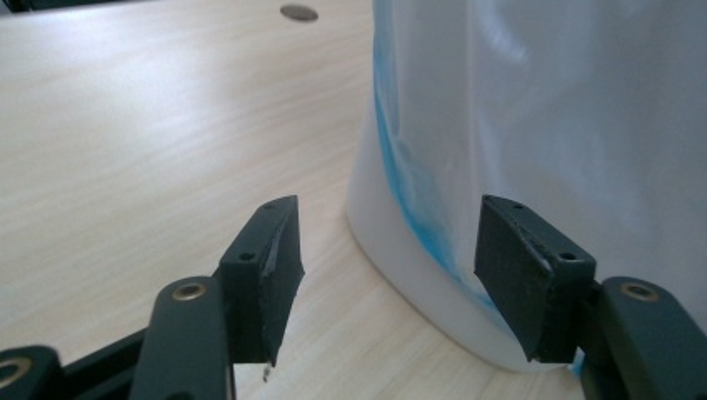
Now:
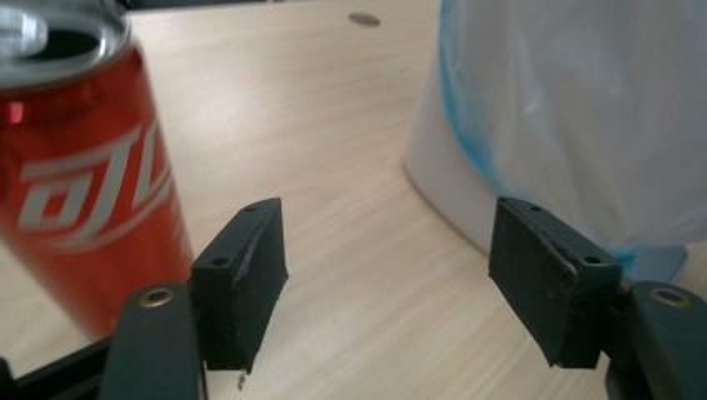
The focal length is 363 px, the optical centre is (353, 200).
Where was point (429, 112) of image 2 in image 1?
[371, 171]
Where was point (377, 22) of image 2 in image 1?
[314, 15]
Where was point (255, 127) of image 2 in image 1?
[159, 179]
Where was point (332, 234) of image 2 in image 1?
hidden
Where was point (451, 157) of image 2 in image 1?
[400, 228]
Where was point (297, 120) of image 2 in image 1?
[215, 164]
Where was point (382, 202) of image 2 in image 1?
[322, 273]
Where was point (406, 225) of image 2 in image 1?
[351, 304]
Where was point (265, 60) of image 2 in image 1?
[176, 78]
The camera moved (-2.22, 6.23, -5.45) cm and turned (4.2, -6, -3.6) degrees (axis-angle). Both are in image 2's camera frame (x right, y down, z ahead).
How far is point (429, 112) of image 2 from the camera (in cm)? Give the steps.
In image 1: (371, 171)
Lens distortion: small
With the camera's turn undone = (371, 171) rotated by (-4.2, 6, 3.6) degrees = (410, 200)
Shift in y = 200 − 112 = 88 px
Pixels from centre = 200 − 200 = 0 px
Depth = (focal length × move down − pixels from centre × move ahead) / shift = (363 × 6.23 − 0 × (-5.45)) / 88 = (2261.49 − 0) / 88 = 2261.49 / 88 = 25.7 cm
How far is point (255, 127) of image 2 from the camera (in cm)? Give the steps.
In image 1: (159, 179)
Lens distortion: small
With the camera's turn undone = (159, 179) rotated by (-4.2, 6, 3.6) degrees = (207, 196)
Shift in y = 196 − 127 = 69 px
Pixels from centre = 196 − 200 = -4 px
Depth = (focal length × move down − pixels from centre × move ahead) / shift = (363 × 6.23 − (-4) × (-5.45)) / 69 = (2261.49 − 21.8) / 69 = 2239.69 / 69 = 32.5 cm
